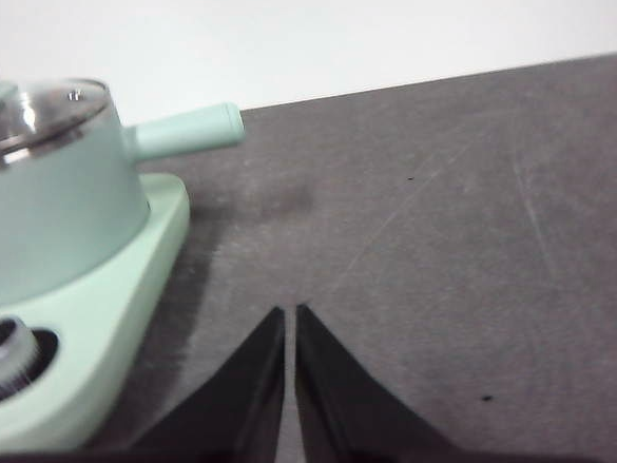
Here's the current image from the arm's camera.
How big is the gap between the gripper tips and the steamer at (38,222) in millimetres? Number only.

212

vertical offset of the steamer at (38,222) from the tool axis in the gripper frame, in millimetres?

35 down

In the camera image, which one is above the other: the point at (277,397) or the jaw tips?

the jaw tips

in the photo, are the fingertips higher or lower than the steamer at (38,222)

lower

